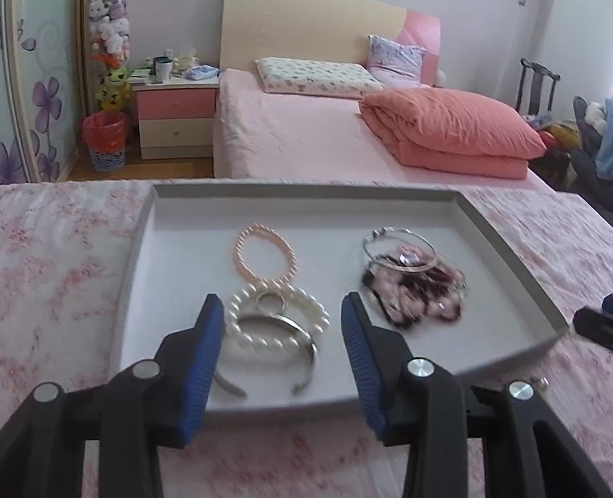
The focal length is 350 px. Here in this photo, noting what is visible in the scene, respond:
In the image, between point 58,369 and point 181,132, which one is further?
point 181,132

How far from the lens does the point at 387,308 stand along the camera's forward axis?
256 millimetres

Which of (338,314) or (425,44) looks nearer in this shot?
(338,314)

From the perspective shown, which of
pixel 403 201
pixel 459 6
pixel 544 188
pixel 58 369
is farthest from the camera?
pixel 459 6

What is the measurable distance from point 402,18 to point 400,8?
0.238ft

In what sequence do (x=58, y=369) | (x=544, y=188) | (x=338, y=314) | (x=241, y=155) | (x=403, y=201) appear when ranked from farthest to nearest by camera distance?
1. (x=544, y=188)
2. (x=241, y=155)
3. (x=403, y=201)
4. (x=338, y=314)
5. (x=58, y=369)

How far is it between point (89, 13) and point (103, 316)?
1.97 m

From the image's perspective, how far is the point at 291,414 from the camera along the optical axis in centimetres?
16.6

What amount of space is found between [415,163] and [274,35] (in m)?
1.25

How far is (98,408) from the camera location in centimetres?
6.7

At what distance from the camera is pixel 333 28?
71.52 inches

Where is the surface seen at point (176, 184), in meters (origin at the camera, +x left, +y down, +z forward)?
(0.116, -0.057, 0.293)

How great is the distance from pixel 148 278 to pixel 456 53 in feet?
9.10

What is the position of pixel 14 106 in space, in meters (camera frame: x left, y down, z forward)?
(1.169, -0.548, 0.935)

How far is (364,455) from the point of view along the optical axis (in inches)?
6.83

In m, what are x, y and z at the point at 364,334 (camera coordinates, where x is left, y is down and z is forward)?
(-0.016, 0.024, 0.095)

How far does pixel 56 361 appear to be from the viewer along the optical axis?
176 mm

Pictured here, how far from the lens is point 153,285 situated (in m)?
0.24

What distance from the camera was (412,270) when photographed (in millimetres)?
280

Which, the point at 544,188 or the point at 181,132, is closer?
the point at 544,188

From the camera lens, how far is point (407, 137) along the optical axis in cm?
117.1

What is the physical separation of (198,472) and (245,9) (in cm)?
212.1

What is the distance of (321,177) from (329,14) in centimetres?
139.4
